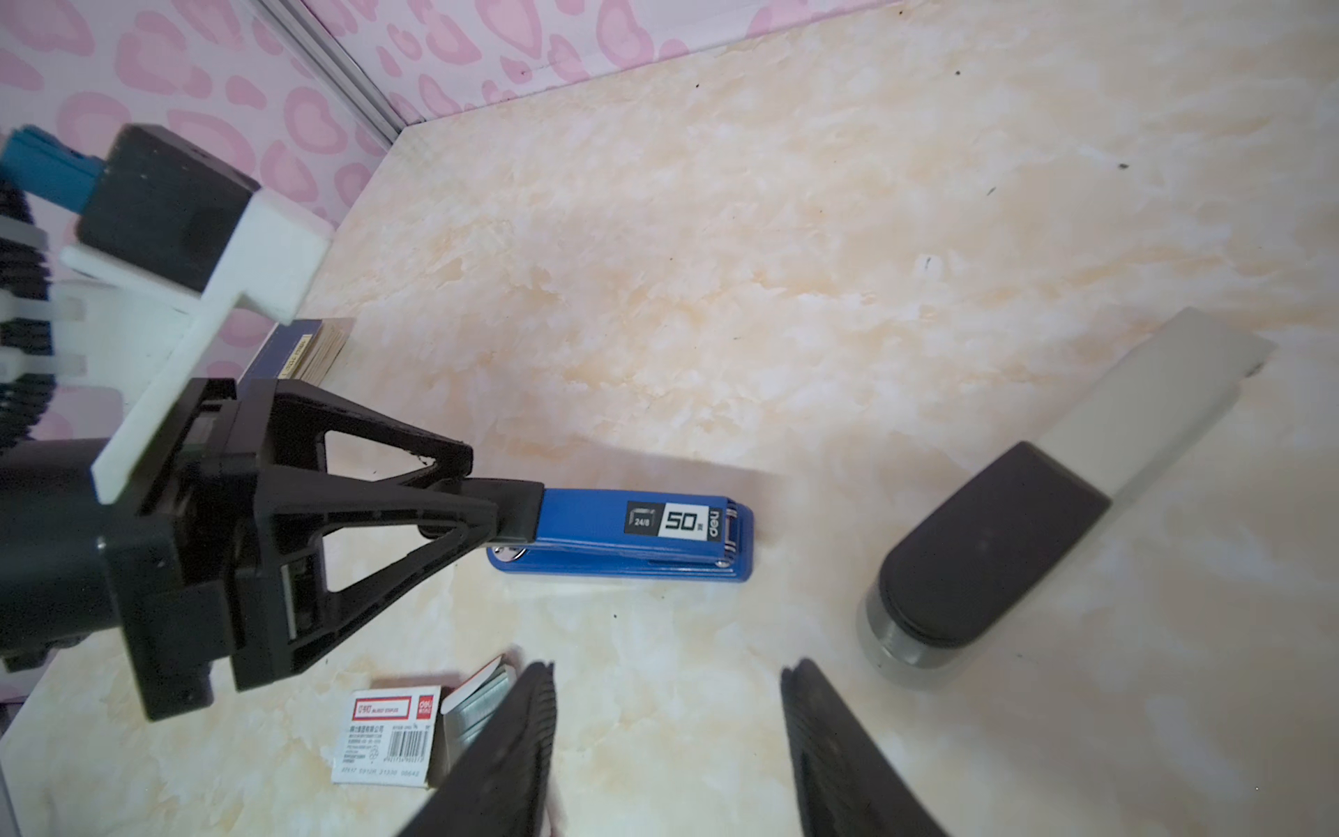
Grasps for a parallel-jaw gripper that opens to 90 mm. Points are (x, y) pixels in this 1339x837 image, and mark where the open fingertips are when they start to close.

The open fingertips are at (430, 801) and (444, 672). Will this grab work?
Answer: Yes

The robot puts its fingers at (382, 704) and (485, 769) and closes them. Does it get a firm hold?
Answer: No

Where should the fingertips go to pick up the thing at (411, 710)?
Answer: [[418, 817], [432, 662]]

